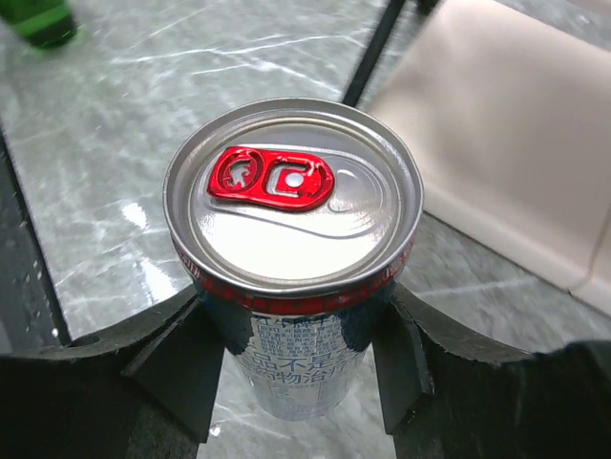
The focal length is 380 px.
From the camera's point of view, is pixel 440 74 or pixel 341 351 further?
pixel 440 74

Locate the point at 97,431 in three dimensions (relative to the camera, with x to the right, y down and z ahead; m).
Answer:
(-0.036, 0.034, 0.062)

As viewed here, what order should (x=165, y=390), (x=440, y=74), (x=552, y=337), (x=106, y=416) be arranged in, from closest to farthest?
(x=106, y=416), (x=165, y=390), (x=552, y=337), (x=440, y=74)

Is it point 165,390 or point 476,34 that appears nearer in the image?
point 165,390

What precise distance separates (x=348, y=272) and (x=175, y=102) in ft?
1.189

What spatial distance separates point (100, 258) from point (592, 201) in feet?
1.400

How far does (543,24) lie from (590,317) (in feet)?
0.979

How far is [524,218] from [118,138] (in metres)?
0.378

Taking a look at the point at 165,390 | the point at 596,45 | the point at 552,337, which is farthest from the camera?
the point at 596,45

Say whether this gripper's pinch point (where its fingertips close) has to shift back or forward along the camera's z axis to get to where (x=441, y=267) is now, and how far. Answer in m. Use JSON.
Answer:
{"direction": "forward", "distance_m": 0.174}

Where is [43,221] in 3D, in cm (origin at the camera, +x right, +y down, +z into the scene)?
(-23.9, -0.6, 33.0)

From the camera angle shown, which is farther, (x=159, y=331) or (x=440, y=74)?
(x=440, y=74)

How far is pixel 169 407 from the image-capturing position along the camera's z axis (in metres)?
0.085

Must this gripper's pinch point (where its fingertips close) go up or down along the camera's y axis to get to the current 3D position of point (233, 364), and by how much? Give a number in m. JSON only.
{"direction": "down", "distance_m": 0.089}

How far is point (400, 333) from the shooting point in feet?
0.295

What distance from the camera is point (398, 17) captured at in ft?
0.985

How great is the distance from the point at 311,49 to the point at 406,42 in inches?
4.14

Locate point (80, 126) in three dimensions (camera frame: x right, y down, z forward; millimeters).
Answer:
(-228, -99, 365)

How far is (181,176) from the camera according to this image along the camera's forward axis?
0.085m

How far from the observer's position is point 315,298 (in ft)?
0.240

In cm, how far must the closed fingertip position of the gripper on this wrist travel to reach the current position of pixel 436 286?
20.3

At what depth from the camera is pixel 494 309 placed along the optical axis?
31.1 centimetres

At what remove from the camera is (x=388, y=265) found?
7.5 cm

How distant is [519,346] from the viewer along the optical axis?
30.1 cm

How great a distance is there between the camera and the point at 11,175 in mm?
344

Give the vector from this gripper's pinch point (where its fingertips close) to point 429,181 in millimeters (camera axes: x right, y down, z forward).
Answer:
(106, -58, 175)
